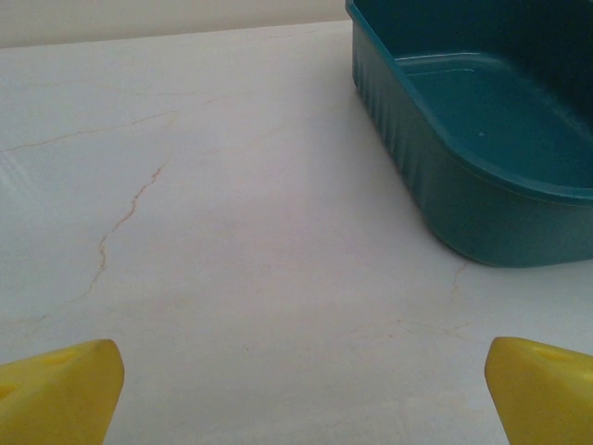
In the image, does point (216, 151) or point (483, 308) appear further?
point (216, 151)

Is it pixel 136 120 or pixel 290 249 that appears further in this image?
pixel 136 120

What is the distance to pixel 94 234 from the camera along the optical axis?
0.203 m

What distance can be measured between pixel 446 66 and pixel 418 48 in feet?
0.094

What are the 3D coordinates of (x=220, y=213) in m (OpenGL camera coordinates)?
(-0.044, 0.005, -0.211)

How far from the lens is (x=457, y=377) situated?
14.8 centimetres

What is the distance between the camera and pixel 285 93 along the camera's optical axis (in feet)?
0.977

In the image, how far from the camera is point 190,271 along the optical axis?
185mm

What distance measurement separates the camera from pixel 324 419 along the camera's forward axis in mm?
139

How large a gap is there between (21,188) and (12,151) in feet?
0.155

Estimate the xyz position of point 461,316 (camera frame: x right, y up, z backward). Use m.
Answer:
(0.075, -0.043, -0.165)

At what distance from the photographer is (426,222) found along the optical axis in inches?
7.70

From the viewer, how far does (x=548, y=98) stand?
0.894 feet

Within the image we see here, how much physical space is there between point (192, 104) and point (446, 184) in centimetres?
21.3

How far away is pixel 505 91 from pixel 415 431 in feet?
0.872

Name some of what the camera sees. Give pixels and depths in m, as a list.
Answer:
- bare desk [232, 232]: 0.201 m

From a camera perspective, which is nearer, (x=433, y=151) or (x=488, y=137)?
(x=433, y=151)

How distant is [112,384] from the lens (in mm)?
91
